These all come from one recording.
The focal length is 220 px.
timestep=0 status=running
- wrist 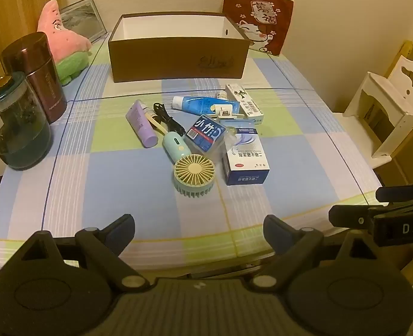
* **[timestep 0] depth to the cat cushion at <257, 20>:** 61.5 cm
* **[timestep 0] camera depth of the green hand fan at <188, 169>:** 33.6 cm
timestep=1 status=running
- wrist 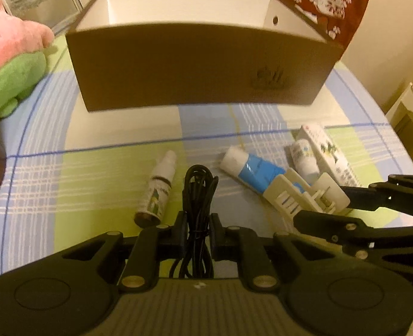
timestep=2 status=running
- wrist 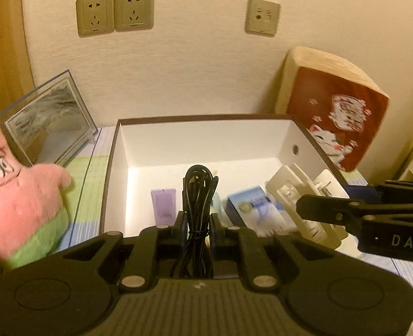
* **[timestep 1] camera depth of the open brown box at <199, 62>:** 23.1 cm
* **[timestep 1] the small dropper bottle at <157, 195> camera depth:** 19.7 cm
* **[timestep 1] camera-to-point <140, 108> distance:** 27.6 cm
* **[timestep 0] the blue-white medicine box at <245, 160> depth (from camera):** 35.2 cm
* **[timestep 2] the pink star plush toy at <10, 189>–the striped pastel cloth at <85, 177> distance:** 20.9 cm
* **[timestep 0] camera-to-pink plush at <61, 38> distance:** 40.2 cm
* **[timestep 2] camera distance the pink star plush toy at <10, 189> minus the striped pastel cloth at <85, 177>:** -20.9 cm
